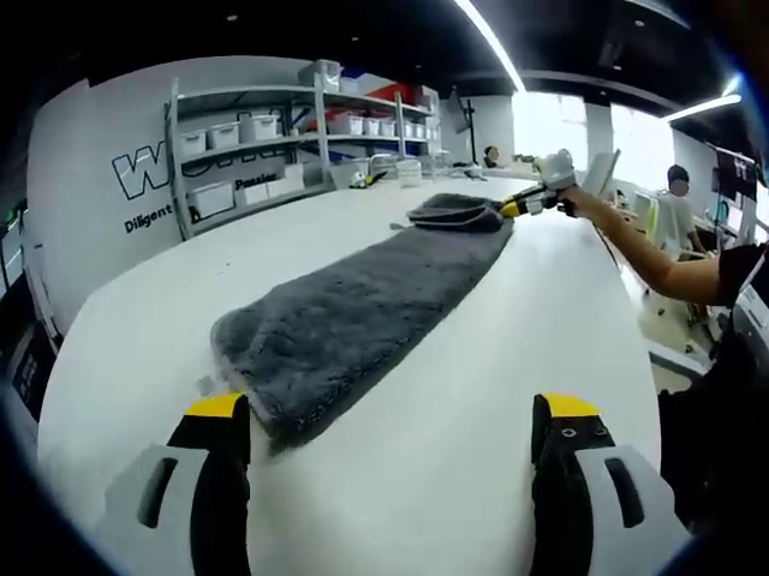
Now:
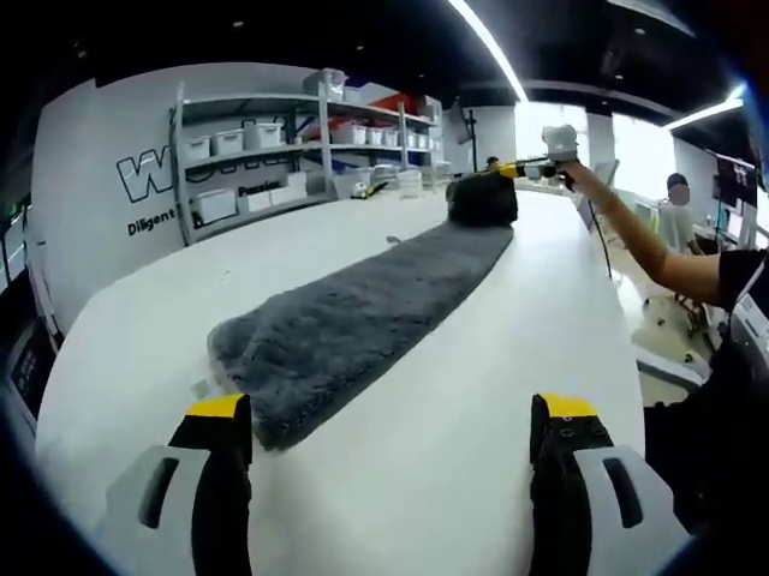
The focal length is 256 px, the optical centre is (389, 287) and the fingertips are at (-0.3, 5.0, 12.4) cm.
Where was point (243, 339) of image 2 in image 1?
[249, 331]
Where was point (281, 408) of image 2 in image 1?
[294, 403]
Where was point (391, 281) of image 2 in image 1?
[399, 268]
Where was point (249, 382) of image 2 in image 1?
[258, 376]
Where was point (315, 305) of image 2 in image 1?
[322, 294]
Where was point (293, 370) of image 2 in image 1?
[305, 362]
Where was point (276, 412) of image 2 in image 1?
[290, 407]
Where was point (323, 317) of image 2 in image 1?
[332, 306]
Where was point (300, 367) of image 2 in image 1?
[311, 359]
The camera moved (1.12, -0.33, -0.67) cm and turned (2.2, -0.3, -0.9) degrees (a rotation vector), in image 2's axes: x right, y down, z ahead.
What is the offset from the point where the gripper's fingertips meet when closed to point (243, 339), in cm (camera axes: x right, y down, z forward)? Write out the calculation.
In image 1: (249, 331)
Lens distortion: too large to triangulate
Estimated depth: about 19.8 cm
Right of the camera: about -13.0 cm
Down from the camera: about 4.6 cm
Offset = (right, down, depth) - fingertips = (-13.0, 4.6, 19.8) - (-0.3, 5.0, 12.4) = (-12.7, -0.4, 7.4) cm
Between the fingers? no
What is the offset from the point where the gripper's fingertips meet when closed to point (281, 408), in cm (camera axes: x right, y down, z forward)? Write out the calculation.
In image 1: (294, 403)
Lens distortion: too large to triangulate
Estimated depth: about 13.4 cm
Right of the camera: about -6.6 cm
Down from the camera: about 7.4 cm
Offset = (right, down, depth) - fingertips = (-6.6, 7.4, 13.4) - (-0.3, 5.0, 12.4) = (-6.3, 2.4, 1.0) cm
Between the fingers? no
